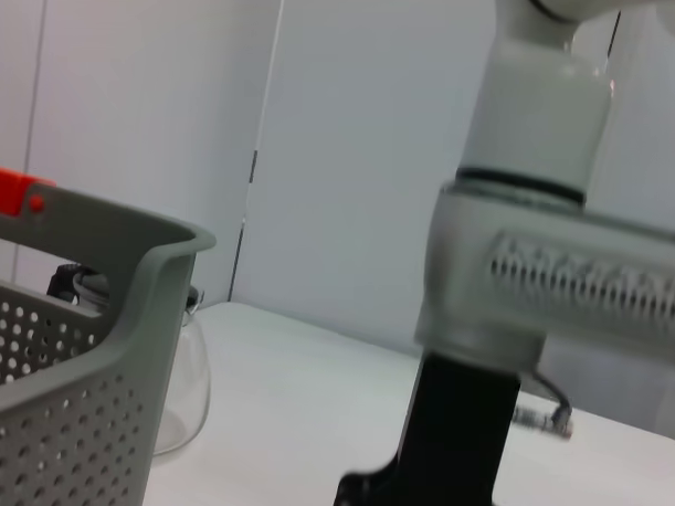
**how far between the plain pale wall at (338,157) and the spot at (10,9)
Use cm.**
46.1 cm

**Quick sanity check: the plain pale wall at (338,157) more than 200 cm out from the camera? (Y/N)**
N

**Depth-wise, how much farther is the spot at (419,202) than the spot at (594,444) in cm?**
17.3 cm

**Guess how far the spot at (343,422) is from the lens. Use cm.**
61.0 cm

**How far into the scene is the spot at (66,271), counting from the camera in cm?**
50.1 cm

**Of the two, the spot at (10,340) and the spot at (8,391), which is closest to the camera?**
the spot at (8,391)

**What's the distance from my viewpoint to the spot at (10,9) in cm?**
48.9 cm

